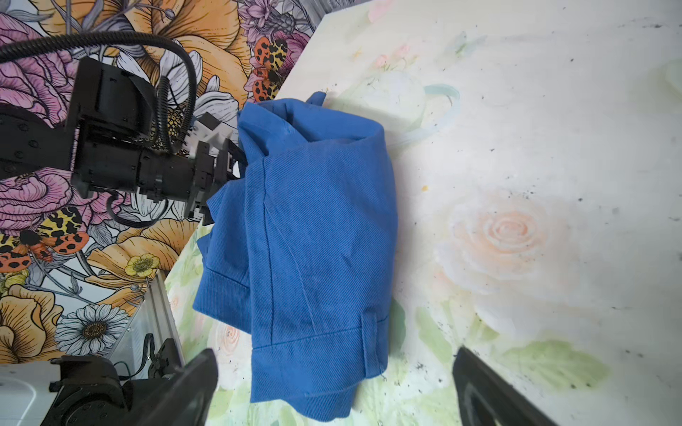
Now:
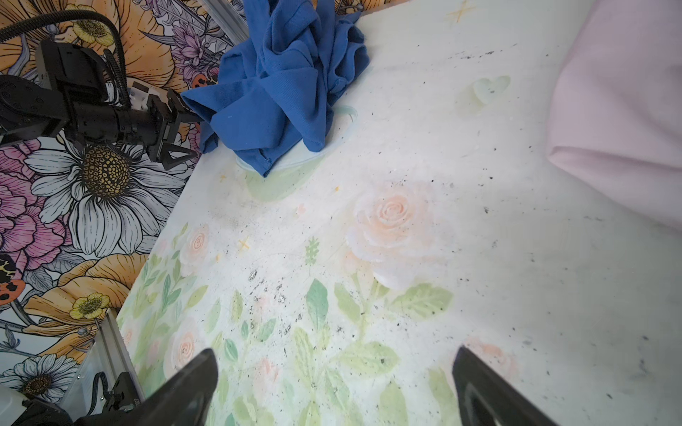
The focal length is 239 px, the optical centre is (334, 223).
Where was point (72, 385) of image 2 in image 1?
[123, 335]
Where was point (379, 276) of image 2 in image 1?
[484, 313]
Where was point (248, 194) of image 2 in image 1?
hidden
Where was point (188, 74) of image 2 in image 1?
[252, 36]
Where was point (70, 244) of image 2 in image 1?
[129, 204]
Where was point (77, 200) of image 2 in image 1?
hidden
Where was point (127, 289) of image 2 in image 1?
[176, 254]
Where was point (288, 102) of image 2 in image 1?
moved
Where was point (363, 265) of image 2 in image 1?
[459, 293]
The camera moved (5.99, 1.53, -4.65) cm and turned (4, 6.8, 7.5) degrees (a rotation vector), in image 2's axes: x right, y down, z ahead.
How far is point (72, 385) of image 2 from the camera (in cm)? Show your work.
Same point in image 1: (123, 335)
Lens distortion: small, but non-square pixels can throw off triangulation
Estimated depth ~ 53.7 cm
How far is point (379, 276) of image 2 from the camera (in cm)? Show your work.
Same point in image 1: (484, 313)
Lens distortion: small
With the camera's turn undone = (484, 313) rotated by (-4, -6.8, -7.5) degrees = (461, 308)
Parallax in x = 461 - 379 = 82 px
Pixels from centre = 461 - 334 = 127 px
Depth = (focal length * move right - pixels from centre * move ahead) / parallax = (239 * 5.99 - 127 * (-4.65)) / 82 = (1431.61 - (-590.55)) / 82 = 2022.16 / 82 = 24.7 cm
